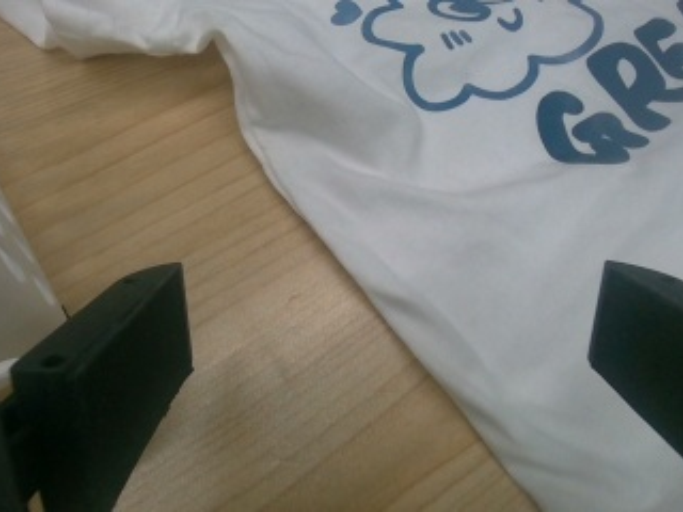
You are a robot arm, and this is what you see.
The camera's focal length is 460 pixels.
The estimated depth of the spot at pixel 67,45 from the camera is 16.5 centimeters.
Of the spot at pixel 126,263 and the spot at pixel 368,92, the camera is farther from the spot at pixel 368,92.
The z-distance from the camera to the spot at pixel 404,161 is 15.9 centimeters.
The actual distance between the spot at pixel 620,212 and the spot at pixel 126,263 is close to 16.1 centimeters.
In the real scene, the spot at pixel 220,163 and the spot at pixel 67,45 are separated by 7.5 centimeters, point to point.
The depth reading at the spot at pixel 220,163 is 15.3 centimeters.
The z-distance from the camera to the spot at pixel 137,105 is 16.0 centimeters.
